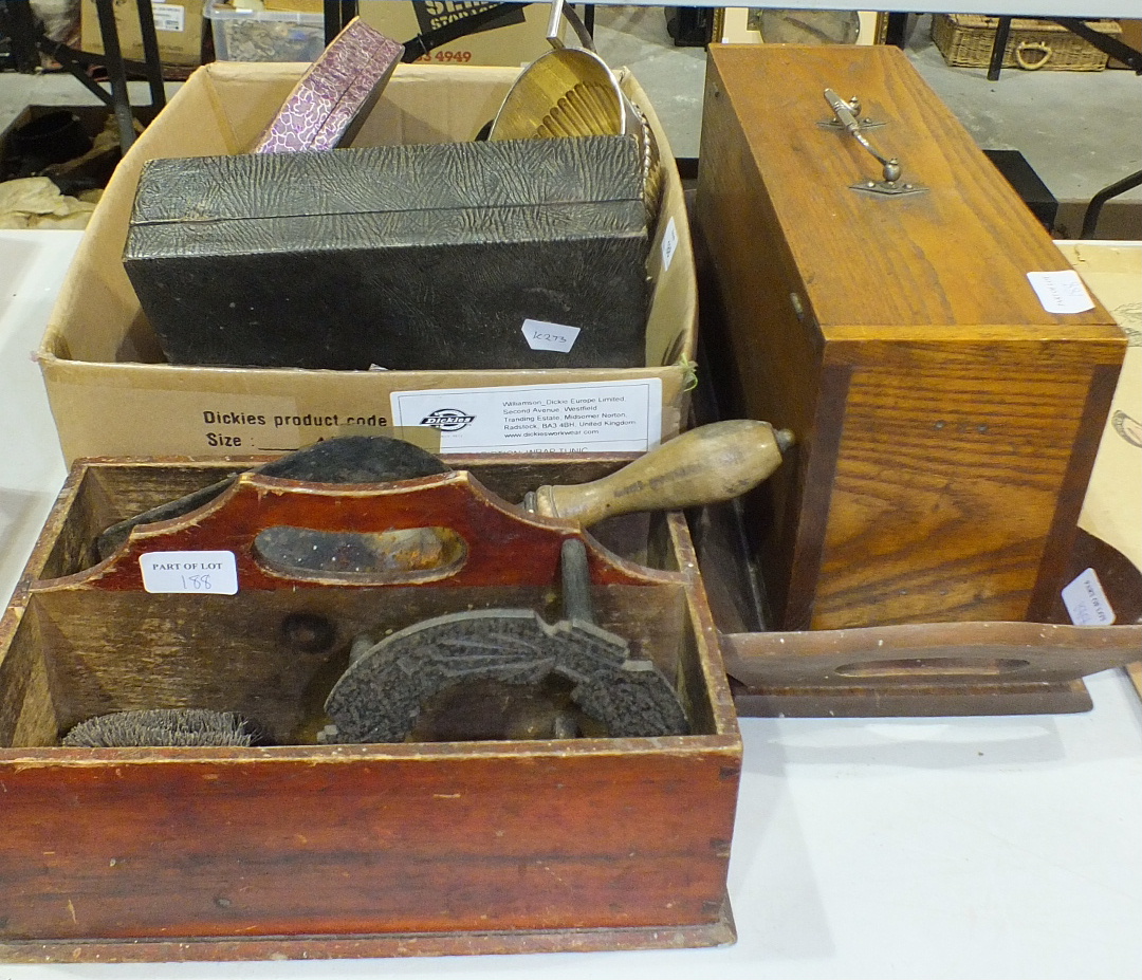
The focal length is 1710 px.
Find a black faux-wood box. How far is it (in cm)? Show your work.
Location: (398, 255)
Opposite edges: (128, 259), (644, 251)
Span in the image = sqrt((644 - 128)^2 + (259 - 251)^2) = 516 px
Real span: about 32.9 cm
Depth = focal length * real span / span in the image = 1710 * 32.9 / 516 = 109.0 cm
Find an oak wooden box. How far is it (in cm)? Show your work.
Location: (892, 351)
Opposite edges: (791, 49), (979, 621)
Span in the image = sqrt((979 - 791)^2 + (621 - 49)^2) = 602 px
Real span: about 36.8 cm
Depth = focal length * real span / span in the image = 1710 * 36.8 / 602 = 104.5 cm
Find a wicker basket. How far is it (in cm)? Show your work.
Location: (1021, 43)
Opposite edges: (932, 37), (1105, 55)
Span in the image = sqrt((1105 - 932)^2 + (55 - 37)^2) = 174 px
Real span: about 32.0 cm
Depth = focal length * real span / span in the image = 1710 * 32.0 / 174 = 314.5 cm
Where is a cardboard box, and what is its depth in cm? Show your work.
Location: (288, 400)
Opposite edges: (45, 331), (689, 272)
Span in the image = sqrt((689 - 45)^2 + (331 - 272)^2) = 647 px
Real span: about 41.7 cm
Depth = focal length * real span / span in the image = 1710 * 41.7 / 647 = 110.2 cm
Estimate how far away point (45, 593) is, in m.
0.981
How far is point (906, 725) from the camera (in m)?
1.094
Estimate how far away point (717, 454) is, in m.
1.030
